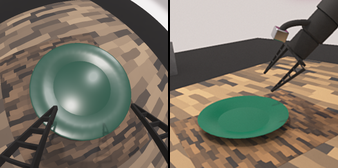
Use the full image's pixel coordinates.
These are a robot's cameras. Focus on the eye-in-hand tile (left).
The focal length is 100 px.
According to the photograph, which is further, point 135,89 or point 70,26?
point 70,26

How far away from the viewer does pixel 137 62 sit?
0.30 metres

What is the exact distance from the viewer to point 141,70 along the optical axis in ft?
0.96

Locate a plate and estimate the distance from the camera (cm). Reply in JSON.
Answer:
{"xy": [81, 90], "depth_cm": 22.0}

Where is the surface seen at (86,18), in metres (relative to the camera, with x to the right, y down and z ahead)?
(0.008, -0.273, 0.349)

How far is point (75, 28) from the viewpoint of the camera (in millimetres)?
307

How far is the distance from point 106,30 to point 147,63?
0.20 m

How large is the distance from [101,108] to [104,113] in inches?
0.50

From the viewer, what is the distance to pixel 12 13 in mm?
1241

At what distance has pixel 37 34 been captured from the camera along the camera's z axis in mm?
268

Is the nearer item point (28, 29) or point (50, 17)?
point (28, 29)

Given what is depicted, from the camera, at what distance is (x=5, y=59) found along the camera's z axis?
0.709 ft

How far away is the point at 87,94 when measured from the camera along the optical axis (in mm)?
219

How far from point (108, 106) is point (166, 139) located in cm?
25.6

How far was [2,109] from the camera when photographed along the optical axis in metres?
0.17

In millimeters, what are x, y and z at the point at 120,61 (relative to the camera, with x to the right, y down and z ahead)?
(109, -68, 284)

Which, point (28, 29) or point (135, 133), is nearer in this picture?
point (135, 133)

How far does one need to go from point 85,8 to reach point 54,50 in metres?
0.34
